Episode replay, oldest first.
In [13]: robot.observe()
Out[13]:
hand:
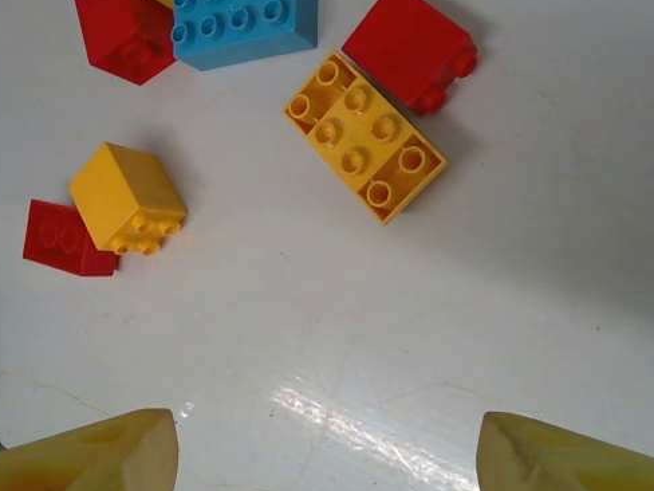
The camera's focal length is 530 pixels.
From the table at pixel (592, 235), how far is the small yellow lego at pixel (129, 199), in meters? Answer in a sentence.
I'd say 0.181m.
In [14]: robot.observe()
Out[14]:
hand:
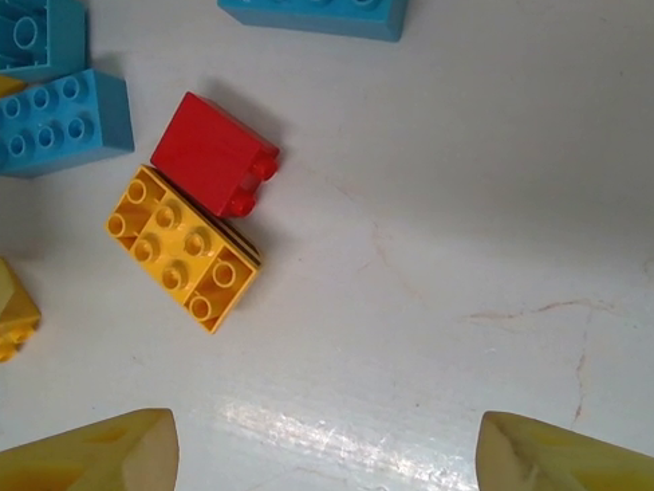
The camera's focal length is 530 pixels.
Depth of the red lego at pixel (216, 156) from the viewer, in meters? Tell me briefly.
Roughly 0.192m from the viewpoint.
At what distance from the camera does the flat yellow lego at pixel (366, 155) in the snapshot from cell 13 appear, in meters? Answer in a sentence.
I'd estimate 0.191m.
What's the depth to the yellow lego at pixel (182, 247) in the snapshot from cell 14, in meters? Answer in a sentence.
It's 0.190m away.
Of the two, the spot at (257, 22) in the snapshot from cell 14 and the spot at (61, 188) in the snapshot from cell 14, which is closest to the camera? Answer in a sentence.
The nearer one is the spot at (257, 22) in the snapshot from cell 14.
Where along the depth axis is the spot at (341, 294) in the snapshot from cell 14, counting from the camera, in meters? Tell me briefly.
Around 0.194m.
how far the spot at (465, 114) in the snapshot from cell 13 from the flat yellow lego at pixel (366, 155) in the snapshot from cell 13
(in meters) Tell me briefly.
Approximately 0.040m.
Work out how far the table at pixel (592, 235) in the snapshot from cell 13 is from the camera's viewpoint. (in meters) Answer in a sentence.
I'd estimate 0.174m.
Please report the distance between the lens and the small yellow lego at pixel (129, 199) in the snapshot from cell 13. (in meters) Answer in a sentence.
The depth is 0.226m.
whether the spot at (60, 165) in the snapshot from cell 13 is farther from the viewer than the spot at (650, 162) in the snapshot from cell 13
yep
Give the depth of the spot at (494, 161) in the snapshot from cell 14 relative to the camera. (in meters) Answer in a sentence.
Its depth is about 0.174m.
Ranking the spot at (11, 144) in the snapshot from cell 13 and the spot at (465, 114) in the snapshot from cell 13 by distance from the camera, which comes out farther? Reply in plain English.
The spot at (11, 144) in the snapshot from cell 13, I'd say.
